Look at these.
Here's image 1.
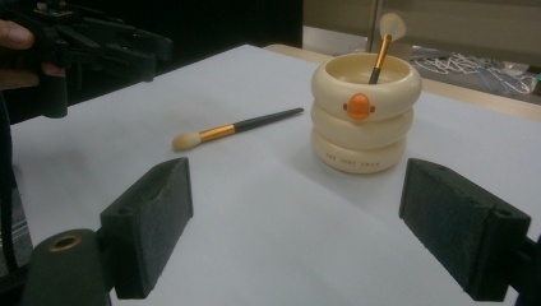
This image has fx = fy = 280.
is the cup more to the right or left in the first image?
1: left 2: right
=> 2: right
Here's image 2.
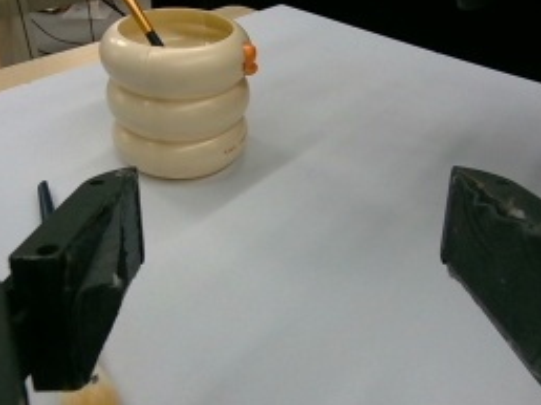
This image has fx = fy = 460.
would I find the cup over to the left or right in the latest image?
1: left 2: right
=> 1: left
